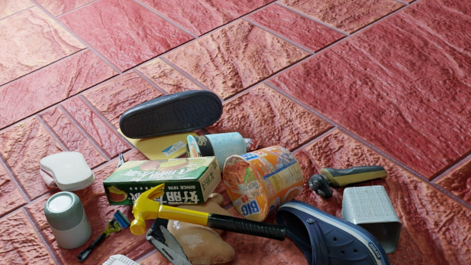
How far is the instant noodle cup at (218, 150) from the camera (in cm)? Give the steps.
Opposite edges: (188, 154), (246, 149)
Physical size ≈ 13.5 cm
Size in pixels = √((246 − 188)² + (154 − 149)²) = 58 px
Focal length ≈ 530 px
Depth = focal length × physical size ÷ size in pixels = 530 × 13.5 ÷ 58 = 123.4 cm
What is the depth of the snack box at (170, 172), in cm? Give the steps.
Opposite edges: (103, 181), (219, 182)
Physical size ≈ 25.6 cm
Size in pixels = √((219 − 103)² + (182 − 181)²) = 116 px
Depth = focal length × physical size ÷ size in pixels = 530 × 25.6 ÷ 116 = 117.0 cm
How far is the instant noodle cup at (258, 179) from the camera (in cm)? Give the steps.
Opposite edges: (223, 182), (303, 182)
Physical size ≈ 17.0 cm
Size in pixels = 303 − 223 = 80 px
Depth = focal length × physical size ÷ size in pixels = 530 × 17.0 ÷ 80 = 112.6 cm
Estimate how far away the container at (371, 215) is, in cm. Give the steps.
Opposite edges: (343, 191), (399, 235)
Physical size ≈ 14.0 cm
Size in pixels = √((399 − 343)² + (235 − 191)²) = 71 px
Depth = focal length × physical size ÷ size in pixels = 530 × 14.0 ÷ 71 = 104.5 cm
